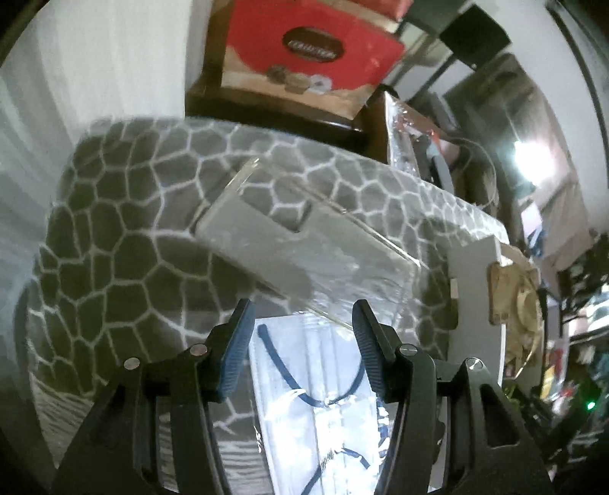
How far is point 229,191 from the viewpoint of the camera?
15.5 cm

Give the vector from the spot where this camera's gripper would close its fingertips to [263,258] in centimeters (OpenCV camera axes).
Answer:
(-2.5, -2.7, 1.9)

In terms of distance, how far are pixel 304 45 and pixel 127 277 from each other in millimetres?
452

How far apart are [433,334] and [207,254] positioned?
0.196 metres

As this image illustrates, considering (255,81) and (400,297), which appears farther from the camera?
(255,81)

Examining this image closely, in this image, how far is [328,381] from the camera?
13.7 cm

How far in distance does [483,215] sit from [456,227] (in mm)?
104

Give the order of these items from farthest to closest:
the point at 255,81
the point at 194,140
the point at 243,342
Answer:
the point at 255,81
the point at 194,140
the point at 243,342

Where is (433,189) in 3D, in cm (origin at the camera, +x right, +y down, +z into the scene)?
(15.1, -6.5, 23.4)

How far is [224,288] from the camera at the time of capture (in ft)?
0.447

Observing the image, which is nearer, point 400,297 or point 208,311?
point 208,311

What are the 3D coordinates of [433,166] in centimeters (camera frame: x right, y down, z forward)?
(33.3, -20.1, 50.6)

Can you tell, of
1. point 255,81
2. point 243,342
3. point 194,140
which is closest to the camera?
point 243,342

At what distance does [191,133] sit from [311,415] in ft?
0.737

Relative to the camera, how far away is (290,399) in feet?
0.412

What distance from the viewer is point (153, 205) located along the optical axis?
13.5 centimetres

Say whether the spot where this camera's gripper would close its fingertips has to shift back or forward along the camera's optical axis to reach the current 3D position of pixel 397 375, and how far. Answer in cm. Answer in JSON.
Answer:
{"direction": "back", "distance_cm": 6.2}

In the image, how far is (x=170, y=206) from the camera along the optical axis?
0.139 m

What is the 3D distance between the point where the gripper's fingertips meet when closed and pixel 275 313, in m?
0.021

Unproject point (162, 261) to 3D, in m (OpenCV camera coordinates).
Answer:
(-0.087, 0.010, 0.128)

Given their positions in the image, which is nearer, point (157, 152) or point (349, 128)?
point (157, 152)

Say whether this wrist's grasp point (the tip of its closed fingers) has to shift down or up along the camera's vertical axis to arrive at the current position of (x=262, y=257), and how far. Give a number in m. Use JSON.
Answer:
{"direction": "up", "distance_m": 0.027}

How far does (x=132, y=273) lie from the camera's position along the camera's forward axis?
0.119 meters

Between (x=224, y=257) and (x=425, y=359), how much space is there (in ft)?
0.402

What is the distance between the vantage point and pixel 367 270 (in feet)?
0.564

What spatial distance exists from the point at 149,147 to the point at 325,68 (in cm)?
39.5

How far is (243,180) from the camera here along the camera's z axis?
16.0 centimetres
